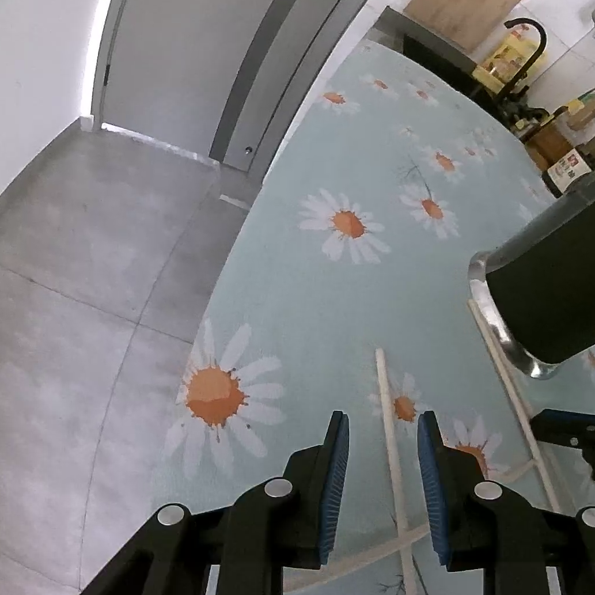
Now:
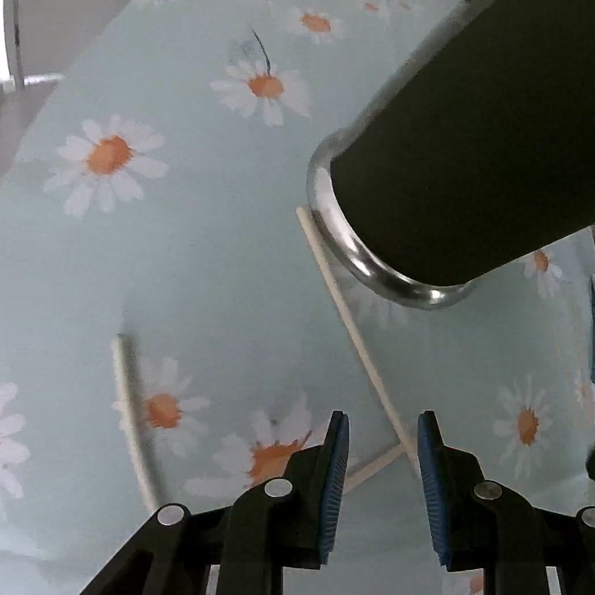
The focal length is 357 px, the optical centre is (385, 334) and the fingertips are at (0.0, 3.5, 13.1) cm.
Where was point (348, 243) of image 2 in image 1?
[498, 326]
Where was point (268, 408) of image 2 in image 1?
[464, 420]
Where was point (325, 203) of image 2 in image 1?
[484, 298]
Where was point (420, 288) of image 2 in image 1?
[533, 362]
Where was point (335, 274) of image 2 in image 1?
[494, 344]
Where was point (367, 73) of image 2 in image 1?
[483, 210]
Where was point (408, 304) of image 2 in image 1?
[526, 373]
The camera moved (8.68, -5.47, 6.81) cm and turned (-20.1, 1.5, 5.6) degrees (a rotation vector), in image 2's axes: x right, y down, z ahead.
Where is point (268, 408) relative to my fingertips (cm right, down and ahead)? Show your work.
In image 1: (464, 420)
Lens distortion: small
Corrected for the turn = (464, 420) rotated by (20.1, -1.5, -5.6) degrees = (455, 286)
Disparity in x = 455 - 268 = 187 px
Pixels from centre = 455 - 385 = 70 px
Depth = (focal length · move right - pixels from centre · move ahead) / disparity = (357 · 8.68 - 70 · 6.81) / 187 = (3098.76 - 476.7) / 187 = 2622.06 / 187 = 14.0 cm
Right of the camera ≈ -4.8 cm
Down from the camera ≈ 3.0 cm
From the fingertips = (right, down, depth) - fingertips = (-4.8, 3.0, 14.0) - (0.0, 3.5, 13.1) = (-4.8, -0.5, 0.9) cm
Would closing now pinch that exact spot? maybe
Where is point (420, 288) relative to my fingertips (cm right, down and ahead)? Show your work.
In image 1: (533, 362)
Lens distortion: too large to triangulate
Depth by eye ≈ 17.6 cm
Right of the camera = (x - centre x) · depth / focal length = (420 - 385) · 17.6 / 357 = 1.7 cm
Down from the camera = (y - centre y) · depth / focal length = (288 - 334) · 17.6 / 357 = -2.3 cm
From the fingertips = (right, down, depth) - fingertips = (1.7, -2.3, 17.6) - (0.0, 3.5, 13.1) = (1.7, -5.8, 4.5) cm
Would closing now pinch that exact spot? no
